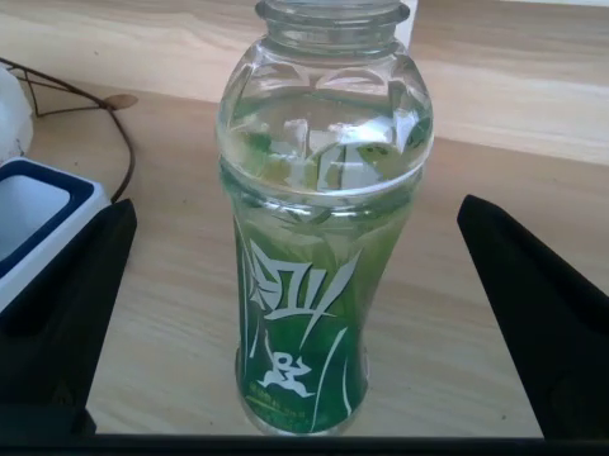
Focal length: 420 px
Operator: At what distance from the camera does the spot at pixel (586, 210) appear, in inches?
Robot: 14.2 inches from the camera.
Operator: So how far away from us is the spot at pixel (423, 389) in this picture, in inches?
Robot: Roughly 9.4 inches from the viewpoint.
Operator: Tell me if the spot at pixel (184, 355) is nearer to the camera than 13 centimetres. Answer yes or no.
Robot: no
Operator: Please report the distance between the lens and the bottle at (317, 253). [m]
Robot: Its depth is about 0.120 metres.
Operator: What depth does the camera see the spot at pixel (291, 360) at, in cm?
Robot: 16.5 centimetres or so.
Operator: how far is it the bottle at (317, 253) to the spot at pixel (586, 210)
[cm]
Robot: Looks like 33.1 centimetres.
